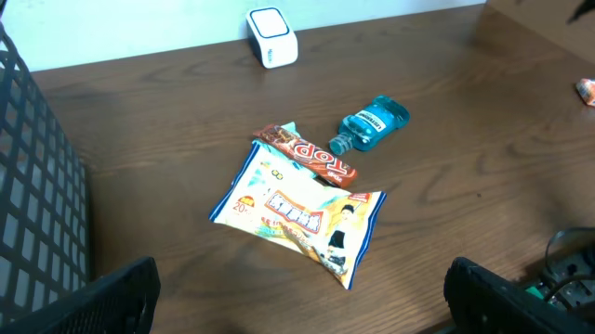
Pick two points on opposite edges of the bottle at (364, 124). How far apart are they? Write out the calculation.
True span ≈ 6.4 cm
Edge pixels: (357, 113), (377, 142)
Span in the image = sqrt((377 - 357)^2 + (142 - 113)^2) = 35 px
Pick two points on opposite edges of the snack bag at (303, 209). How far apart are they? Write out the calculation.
True span ≈ 20.8 cm
Edge pixels: (236, 176), (368, 242)
Span in the image = sqrt((368 - 236)^2 + (242 - 176)^2) = 148 px
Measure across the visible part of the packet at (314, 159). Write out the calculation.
True span ≈ 16.8 cm
Edge pixels: (264, 129), (352, 181)
Span in the image = sqrt((352 - 264)^2 + (181 - 129)^2) = 102 px
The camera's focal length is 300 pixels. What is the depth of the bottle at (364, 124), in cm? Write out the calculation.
Depth = focal length * true span / span in the image = 300 * 6.4 / 35 = 54.9 cm
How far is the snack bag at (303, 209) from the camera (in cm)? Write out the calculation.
Depth = focal length * true span / span in the image = 300 * 20.8 / 148 = 42.2 cm
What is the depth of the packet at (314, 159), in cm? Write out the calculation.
Depth = focal length * true span / span in the image = 300 * 16.8 / 102 = 49.4 cm
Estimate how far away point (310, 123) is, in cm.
58.3
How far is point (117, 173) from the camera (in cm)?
48.4
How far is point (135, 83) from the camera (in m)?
0.630
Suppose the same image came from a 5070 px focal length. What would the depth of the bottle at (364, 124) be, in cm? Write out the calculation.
Depth = focal length * true span / span in the image = 5070 * 6.4 / 35 = 927.1 cm
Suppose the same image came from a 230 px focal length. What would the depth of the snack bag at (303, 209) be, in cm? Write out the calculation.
Depth = focal length * true span / span in the image = 230 * 20.8 / 148 = 32.3 cm
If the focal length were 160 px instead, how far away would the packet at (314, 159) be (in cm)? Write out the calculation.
Depth = focal length * true span / span in the image = 160 * 16.8 / 102 = 26.4 cm
